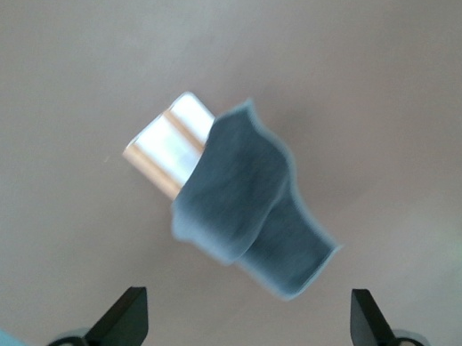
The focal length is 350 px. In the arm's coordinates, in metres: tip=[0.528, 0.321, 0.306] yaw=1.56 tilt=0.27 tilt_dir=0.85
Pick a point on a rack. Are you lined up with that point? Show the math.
Rack: pixel (167, 148)
Going straight down, the gripper lands at: (223, 178)
Offset right in the picture ≈ -0.063 m
Offset up in the picture ≈ 0.012 m
Picture right, in the arm's axes = (cos(yaw), sin(yaw)) = (cos(1.56), sin(1.56)) = (0.011, 1.000)
Picture up, in the arm's axes = (-sin(yaw), cos(yaw)) = (-1.000, 0.011)
Move = offset right * picture right + offset up * picture up = -0.063 * (0.011, 1.000) + 0.012 * (-1.000, 0.011) = (-0.013, -0.063) m
Target = tip + move = (0.528, 0.321) + (-0.013, -0.063) = (0.515, 0.258) m
Distance to move = sqrt((-0.013)^2 + (-0.063)^2) = 0.064 m
Lined up (within 0.02 m)? 0.064 >= 0.02, so no
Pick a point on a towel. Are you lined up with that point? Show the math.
Towel: pixel (245, 206)
Going straight down, the gripper lands at: (223, 178)
Offset right in the picture ≈ 0.020 m
Offset up in the picture ≈ -0.031 m
Picture right, in the arm's axes = (cos(yaw), sin(yaw)) = (cos(1.56), sin(1.56)) = (0.011, 1.000)
Picture up, in the arm's axes = (-sin(yaw), cos(yaw)) = (-1.000, 0.011)
Move = offset right * picture right + offset up * picture up = 0.020 * (0.011, 1.000) + (-0.031) * (-1.000, 0.011) = (0.031, 0.020) m
Target = tip + move = (0.528, 0.321) + (0.031, 0.020) = (0.559, 0.341) m
Distance to move = sqrt(0.031^2 + 0.020^2) = 0.037 m
Lined up (within 0.02 m)? 0.037 >= 0.02, so no
